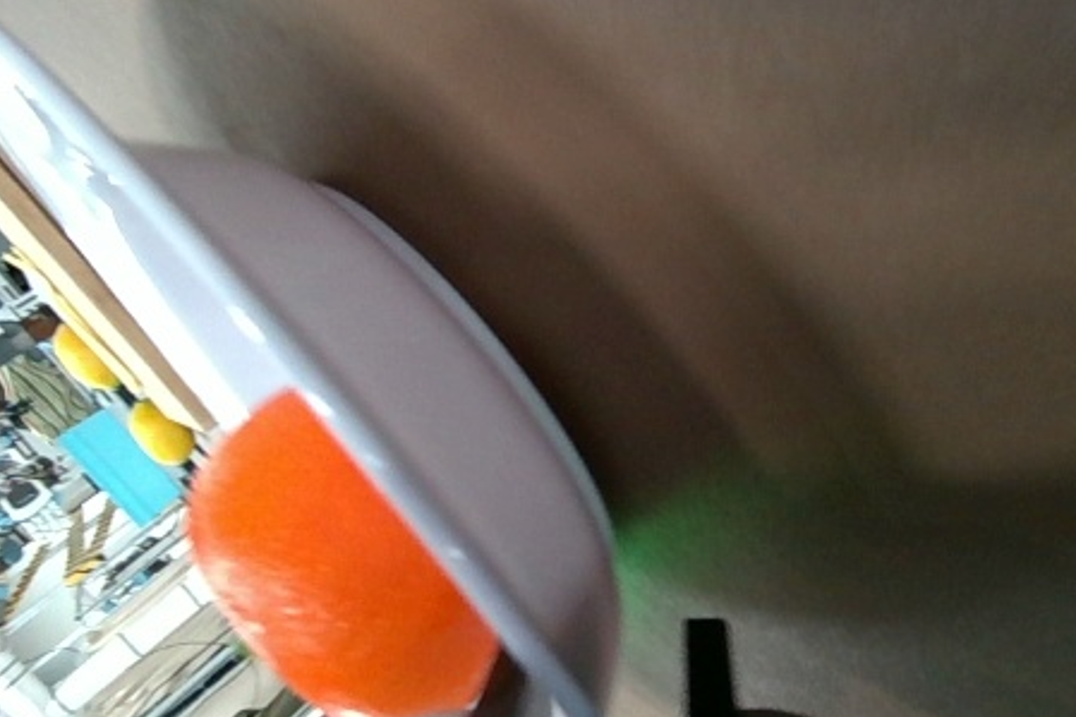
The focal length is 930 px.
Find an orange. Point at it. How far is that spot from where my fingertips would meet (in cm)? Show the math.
Where the fingertips would meet: at (615, 667), depth: about 16.4 cm
Orange: at (312, 564), depth: about 13.5 cm
Ahead = object depth - fingertip depth = 13.5 - 16.4 = -2.9 cm
Right of the fingertips: about -4.2 cm
Down from the fingertips: about -2.5 cm
Distance = sqrt(ahead^2 + right^2 + down^2) = sqrt((-2.9)^2 + (-4.2)^2 + (-2.5)^2) = 5.7 cm
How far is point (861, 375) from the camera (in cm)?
10.2
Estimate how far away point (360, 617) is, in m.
0.135
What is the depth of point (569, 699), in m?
0.116
